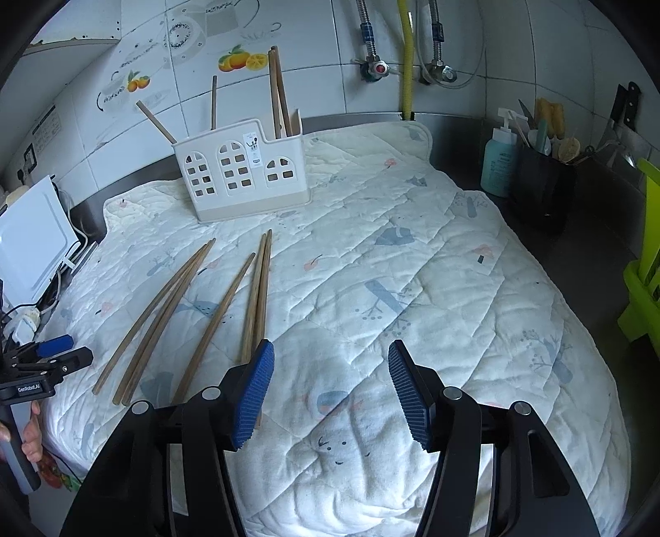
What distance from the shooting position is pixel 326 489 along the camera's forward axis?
0.108 m

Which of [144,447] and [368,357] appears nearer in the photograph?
[144,447]

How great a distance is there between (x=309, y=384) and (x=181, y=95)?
562 millimetres

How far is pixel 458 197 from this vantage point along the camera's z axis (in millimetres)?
321

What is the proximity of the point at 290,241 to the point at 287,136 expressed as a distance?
14.8cm

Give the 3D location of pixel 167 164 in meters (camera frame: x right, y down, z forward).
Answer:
(-0.345, -0.249, 0.421)

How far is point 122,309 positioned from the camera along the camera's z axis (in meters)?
0.239

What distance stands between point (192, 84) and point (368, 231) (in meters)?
0.465

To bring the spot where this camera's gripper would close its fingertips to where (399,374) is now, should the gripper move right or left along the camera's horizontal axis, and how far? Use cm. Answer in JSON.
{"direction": "right", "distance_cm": 2.8}

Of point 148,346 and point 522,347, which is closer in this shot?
point 522,347

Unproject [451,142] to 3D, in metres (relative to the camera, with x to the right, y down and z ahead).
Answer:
(0.260, -0.294, 0.437)

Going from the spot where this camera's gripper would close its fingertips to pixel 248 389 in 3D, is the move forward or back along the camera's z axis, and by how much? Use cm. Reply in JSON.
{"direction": "back", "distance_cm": 5.1}

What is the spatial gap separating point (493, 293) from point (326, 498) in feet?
0.683

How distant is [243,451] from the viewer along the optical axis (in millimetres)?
127

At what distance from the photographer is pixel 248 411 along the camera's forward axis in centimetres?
7.5

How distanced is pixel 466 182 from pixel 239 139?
0.395 metres

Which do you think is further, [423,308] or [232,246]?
[232,246]

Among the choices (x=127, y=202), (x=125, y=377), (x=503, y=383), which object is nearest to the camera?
(x=503, y=383)

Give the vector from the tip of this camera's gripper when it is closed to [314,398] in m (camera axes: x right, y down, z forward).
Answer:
(-0.010, 0.040, 0.024)

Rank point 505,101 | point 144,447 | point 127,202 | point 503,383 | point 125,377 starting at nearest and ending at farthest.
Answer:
1. point 144,447
2. point 503,383
3. point 125,377
4. point 505,101
5. point 127,202

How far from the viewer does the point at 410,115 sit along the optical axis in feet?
1.347

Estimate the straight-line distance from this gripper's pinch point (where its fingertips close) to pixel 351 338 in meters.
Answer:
0.058

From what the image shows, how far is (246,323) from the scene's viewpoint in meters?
0.202

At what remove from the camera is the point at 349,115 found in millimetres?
408

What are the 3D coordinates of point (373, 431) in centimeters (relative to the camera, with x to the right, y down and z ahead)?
(2.6, 8.9, 13.1)

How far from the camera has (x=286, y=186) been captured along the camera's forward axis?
13.47 inches

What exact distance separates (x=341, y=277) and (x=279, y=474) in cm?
17.2
